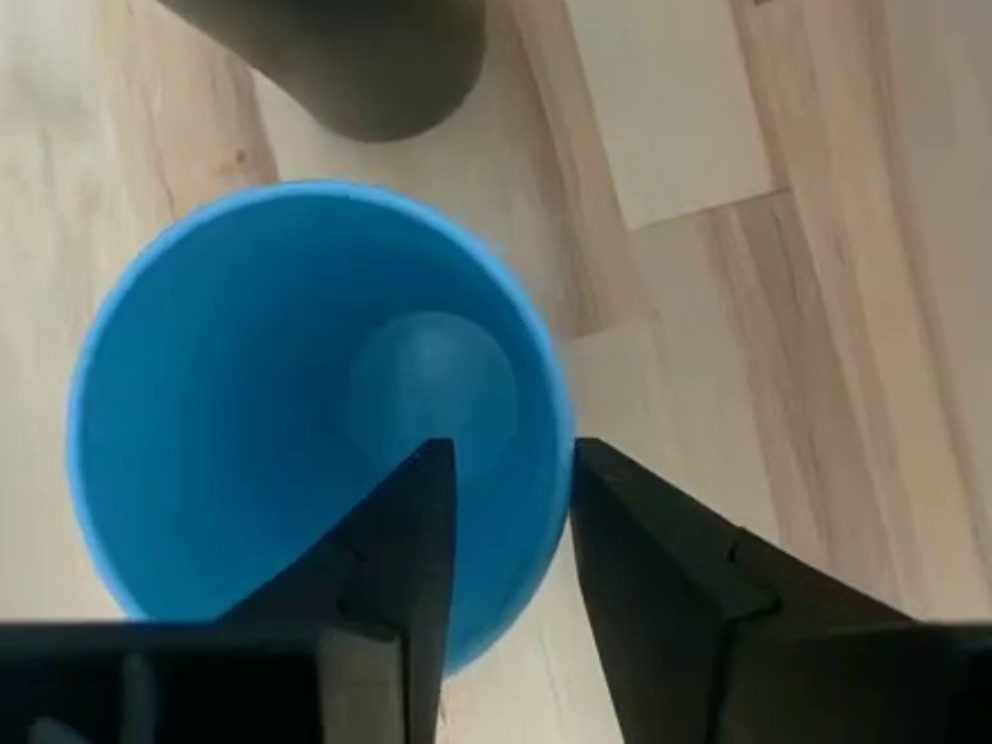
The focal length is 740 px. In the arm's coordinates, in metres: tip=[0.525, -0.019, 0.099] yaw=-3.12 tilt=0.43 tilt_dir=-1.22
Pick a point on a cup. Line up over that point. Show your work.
Cup: at (312, 416)
Spot straight below the gripper: (545, 422)
Error right in the picture ≈ -0.057 m
Error up in the picture ≈ 0.003 m
Picture right, in the arm's axes = (cos(yaw), sin(yaw)) = (cos(-3.12), sin(-3.12)) = (-1.000, -0.022)
Picture up, in the arm's axes = (-sin(yaw), cos(yaw)) = (0.022, -1.000)
Move = error right · picture right + error up · picture up = -0.057 · (-1.000, -0.022) + 0.003 · (0.022, -1.000) = (0.057, -0.002) m
Goal = tip + move = (0.525, -0.019) + (0.057, -0.002) = (0.582, -0.021) m
Distance to move = √(0.057² + (-0.002)²) = 0.057 m
Lined up before the move (within 0.02 m)? 0.057 ≥ 0.02, so no
